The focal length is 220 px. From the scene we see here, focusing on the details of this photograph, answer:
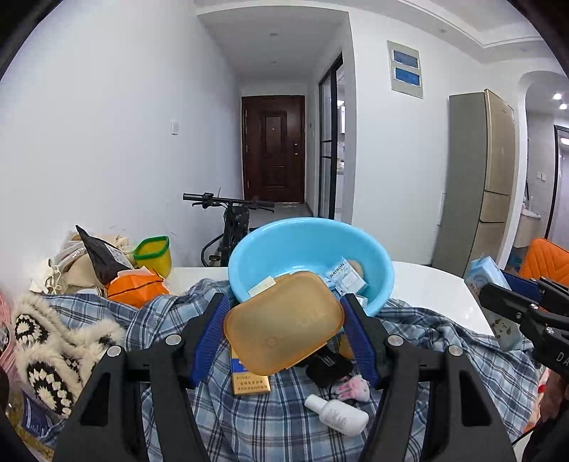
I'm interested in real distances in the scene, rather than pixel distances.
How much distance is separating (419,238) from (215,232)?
208.4 centimetres

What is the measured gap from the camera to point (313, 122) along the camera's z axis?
10.490 ft

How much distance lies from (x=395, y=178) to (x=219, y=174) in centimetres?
187.5

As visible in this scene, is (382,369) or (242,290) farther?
(242,290)

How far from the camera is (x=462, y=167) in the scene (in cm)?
131.9

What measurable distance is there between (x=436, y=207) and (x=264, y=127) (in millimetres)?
3338

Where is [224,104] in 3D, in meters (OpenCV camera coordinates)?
(-0.771, -1.760, 2.374)

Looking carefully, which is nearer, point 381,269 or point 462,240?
point 381,269

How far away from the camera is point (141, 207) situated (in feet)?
2.949

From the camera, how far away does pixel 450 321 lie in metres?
0.301

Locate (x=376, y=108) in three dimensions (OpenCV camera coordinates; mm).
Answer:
(706, -1012, 1353)

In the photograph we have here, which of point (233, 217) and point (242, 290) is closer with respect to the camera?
point (242, 290)

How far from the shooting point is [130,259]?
0.514 meters

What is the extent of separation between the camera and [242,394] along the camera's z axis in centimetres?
25.3

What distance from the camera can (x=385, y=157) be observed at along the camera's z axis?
151.0cm

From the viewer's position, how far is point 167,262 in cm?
57.5

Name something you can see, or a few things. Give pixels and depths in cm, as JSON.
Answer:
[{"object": "bicycle", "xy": [231, 220], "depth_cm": 111.3}, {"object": "blue basin", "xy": [309, 245], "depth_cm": 53.2}, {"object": "yellow carton", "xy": [249, 380], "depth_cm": 26.6}, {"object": "tan soap box", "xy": [285, 322], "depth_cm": 10.5}, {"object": "plaid shirt", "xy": [256, 423], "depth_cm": 22.1}, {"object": "small box", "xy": [347, 277], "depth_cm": 43.7}]

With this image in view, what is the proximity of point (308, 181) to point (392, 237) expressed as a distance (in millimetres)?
2448
